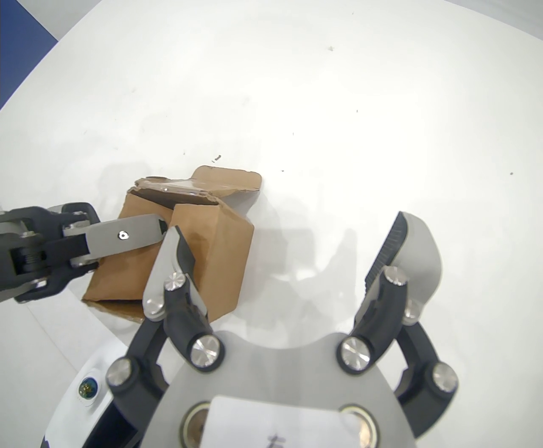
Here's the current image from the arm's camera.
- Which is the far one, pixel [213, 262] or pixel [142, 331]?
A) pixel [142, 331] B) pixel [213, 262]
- B) pixel [213, 262]
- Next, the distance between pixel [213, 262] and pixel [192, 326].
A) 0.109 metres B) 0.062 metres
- B) 0.062 metres
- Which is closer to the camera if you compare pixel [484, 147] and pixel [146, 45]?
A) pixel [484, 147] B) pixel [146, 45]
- A) pixel [484, 147]
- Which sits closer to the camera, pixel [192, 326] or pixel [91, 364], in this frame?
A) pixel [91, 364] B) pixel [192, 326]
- B) pixel [192, 326]
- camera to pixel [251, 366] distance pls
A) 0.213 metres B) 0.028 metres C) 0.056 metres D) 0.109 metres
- C) 0.056 metres
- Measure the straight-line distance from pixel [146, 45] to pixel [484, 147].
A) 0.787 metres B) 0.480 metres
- B) 0.480 metres
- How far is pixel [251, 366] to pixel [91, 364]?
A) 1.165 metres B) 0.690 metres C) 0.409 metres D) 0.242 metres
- B) 0.690 metres
